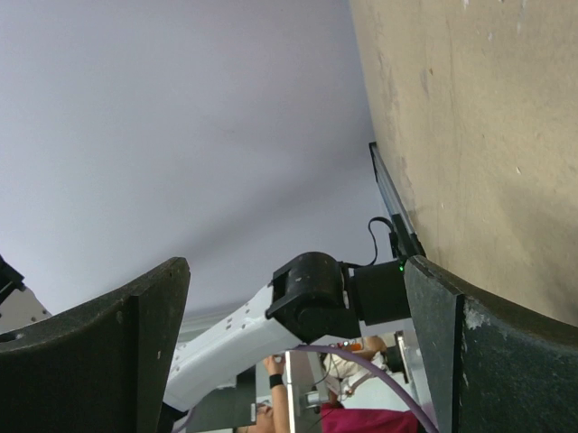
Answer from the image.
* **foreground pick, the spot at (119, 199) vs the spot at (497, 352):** the spot at (497, 352)
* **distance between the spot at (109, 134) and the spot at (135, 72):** 11.3cm
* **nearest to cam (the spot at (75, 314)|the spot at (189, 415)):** the spot at (75, 314)
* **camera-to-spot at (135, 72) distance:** 58.3cm
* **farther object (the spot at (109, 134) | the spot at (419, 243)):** the spot at (109, 134)
